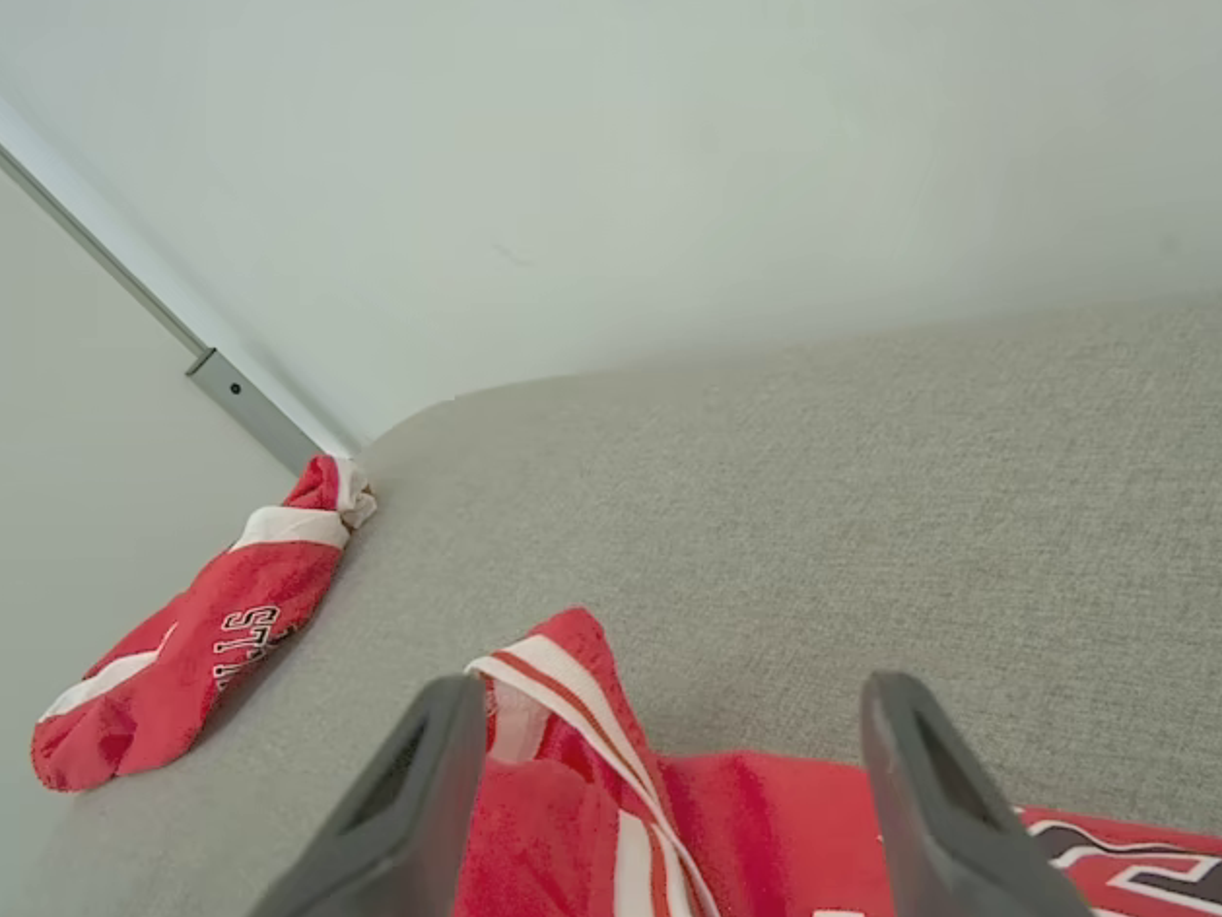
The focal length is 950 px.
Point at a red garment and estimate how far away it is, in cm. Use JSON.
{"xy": [121, 725], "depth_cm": 47.8}
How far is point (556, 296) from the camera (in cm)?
70.0
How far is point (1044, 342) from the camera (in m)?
0.336
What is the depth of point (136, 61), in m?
0.721
